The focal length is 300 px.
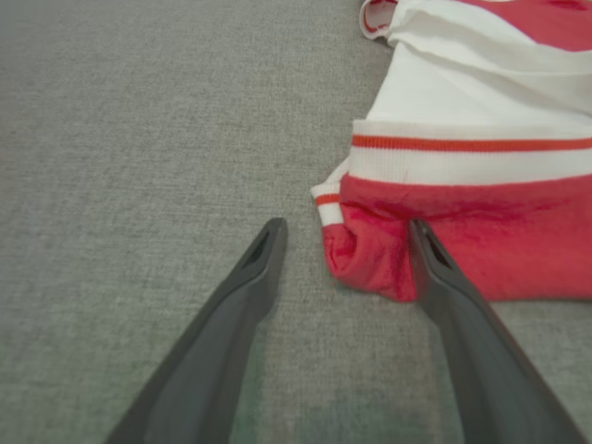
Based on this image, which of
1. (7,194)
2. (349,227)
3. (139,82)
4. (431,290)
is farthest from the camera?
(139,82)

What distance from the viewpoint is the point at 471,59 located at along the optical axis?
0.373 ft

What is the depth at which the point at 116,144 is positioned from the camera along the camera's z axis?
129 millimetres

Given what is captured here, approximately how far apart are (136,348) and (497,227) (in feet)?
0.383

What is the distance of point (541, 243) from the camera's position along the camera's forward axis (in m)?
0.089

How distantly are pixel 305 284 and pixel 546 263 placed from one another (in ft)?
0.252

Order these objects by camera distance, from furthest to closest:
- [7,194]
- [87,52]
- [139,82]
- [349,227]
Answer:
[87,52] > [139,82] > [7,194] > [349,227]

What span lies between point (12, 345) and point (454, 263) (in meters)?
0.127

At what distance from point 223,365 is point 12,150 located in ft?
0.441

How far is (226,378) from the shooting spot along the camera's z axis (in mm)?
68

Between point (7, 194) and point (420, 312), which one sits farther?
point (7, 194)

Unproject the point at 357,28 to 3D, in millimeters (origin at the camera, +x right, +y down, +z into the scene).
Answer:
(36, -116, 172)

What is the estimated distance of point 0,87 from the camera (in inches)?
6.24

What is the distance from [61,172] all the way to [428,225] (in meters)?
0.138

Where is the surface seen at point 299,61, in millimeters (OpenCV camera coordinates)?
(2, -83, 153)

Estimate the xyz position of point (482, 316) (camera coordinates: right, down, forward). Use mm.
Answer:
(42, 21, 63)

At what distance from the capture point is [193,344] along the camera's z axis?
6.7 centimetres

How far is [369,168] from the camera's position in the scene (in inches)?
3.79

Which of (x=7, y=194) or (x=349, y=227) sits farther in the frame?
(x=7, y=194)

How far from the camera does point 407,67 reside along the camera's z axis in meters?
0.117

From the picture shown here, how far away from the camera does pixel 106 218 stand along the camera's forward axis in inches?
4.37

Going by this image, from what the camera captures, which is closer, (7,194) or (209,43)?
(7,194)
